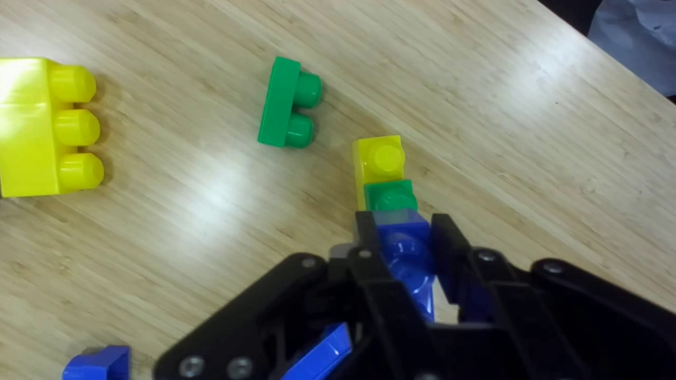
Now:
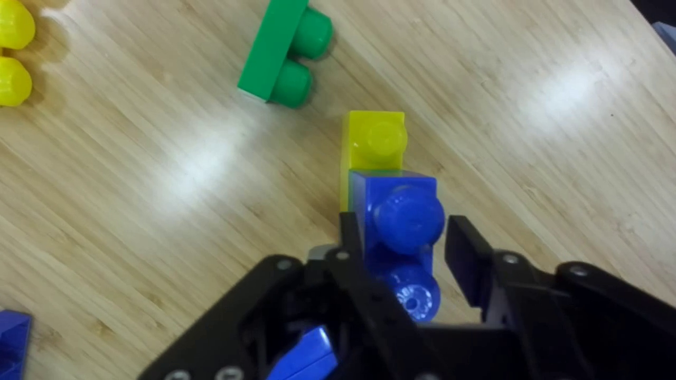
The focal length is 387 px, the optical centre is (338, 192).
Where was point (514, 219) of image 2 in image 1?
[495, 201]
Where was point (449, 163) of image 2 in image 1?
[433, 166]
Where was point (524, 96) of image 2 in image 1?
[482, 102]
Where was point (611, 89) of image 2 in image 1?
[551, 82]
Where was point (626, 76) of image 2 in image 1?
[561, 70]
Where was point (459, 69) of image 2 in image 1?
[426, 91]
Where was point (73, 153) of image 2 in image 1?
[141, 214]
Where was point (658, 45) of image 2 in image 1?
[582, 40]
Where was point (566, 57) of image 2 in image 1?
[510, 65]
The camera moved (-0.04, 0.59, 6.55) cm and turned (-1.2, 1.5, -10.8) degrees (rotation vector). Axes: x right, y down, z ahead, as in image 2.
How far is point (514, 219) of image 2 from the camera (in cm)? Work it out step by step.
Match in image 1: (495, 201)
Lens distortion: small
Without the rotation = (495, 201) rotated by (1.2, -1.5, 10.8) degrees = (480, 221)
Parallax in x = 480 − 514 = -34 px
Pixels from centre = 480 − 338 = 142 px
Depth = (focal length × move right − pixels from centre × move ahead) / parallax = (387 × (-0.04) − 142 × 6.55) / (-34) = (-15.48 − 930.1) / (-34) = -945.58 / (-34) = 27.8 cm
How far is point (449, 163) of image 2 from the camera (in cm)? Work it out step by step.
Match in image 1: (433, 166)
Lens distortion: small
Without the rotation = (433, 166) rotated by (1.2, -1.5, 10.8) degrees = (426, 175)
Parallax in x = 426 − 449 = -23 px
Pixels from centre = 426 − 338 = 88 px
Depth = (focal length × move right − pixels from centre × move ahead) / parallax = (387 × (-0.04) − 88 × 6.55) / (-23) = (-15.48 − 576.4) / (-23) = -591.88 / (-23) = 25.7 cm
